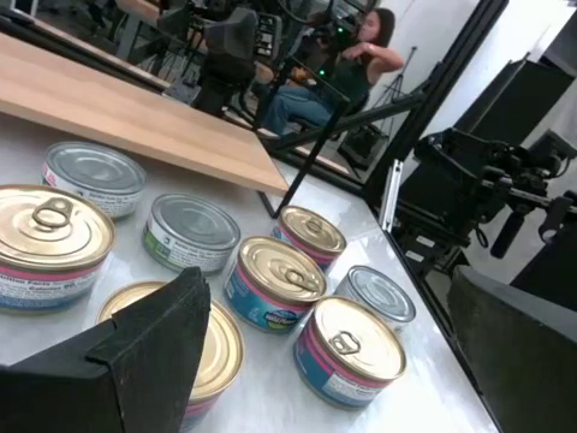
Q1. depth check: point column 61, row 302 beyond point column 69, row 152? Return JSON.
A1. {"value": false}

Q2. depth check: point column 510, row 92 beyond point column 513, row 367? Return JSON.
A2. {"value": true}

Q3. depth check: point column 489, row 116 beyond point column 543, row 345? Return JSON.
A3. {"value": true}

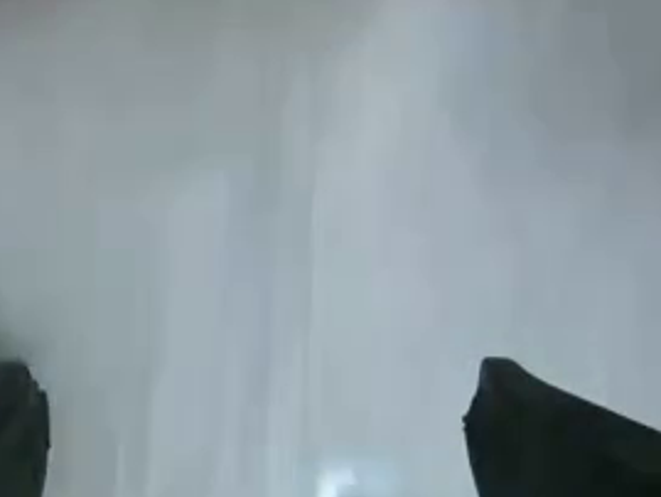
Q4. depth check: point column 394, row 316 beyond point column 308, row 33? Return JSON.
A4. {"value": false}

